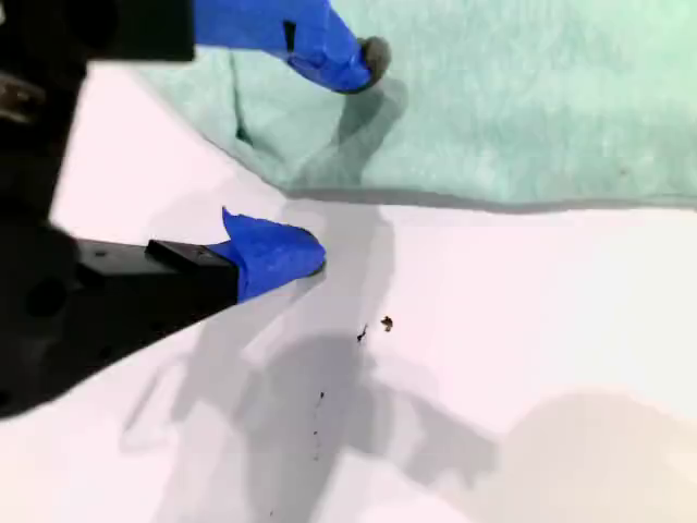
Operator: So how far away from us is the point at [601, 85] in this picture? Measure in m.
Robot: 0.135
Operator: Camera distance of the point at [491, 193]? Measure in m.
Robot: 0.142
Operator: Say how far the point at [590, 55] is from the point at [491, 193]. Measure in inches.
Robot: 2.1
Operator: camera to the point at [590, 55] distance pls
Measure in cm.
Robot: 13.7
